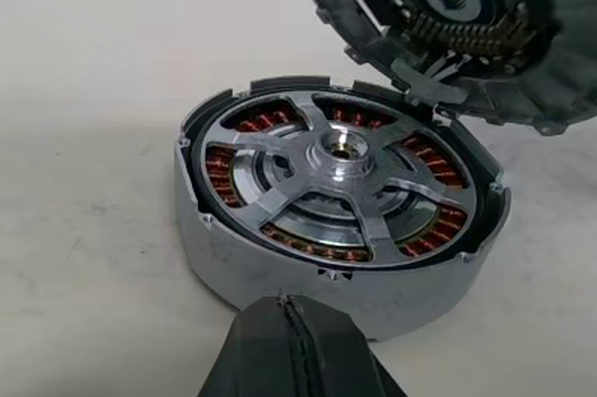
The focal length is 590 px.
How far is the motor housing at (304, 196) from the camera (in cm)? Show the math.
Real span ≈ 8.5 cm
Endpoints: (176, 165), (494, 242)
Apparent span = √((494 − 176)² + (242 − 165)²) = 327 px
Depth = focal length × real span / apparent span = 590 × 8.5 / 327 = 15.3 cm
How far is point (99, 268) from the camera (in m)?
0.167
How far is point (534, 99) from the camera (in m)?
0.147
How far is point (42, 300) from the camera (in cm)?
15.7
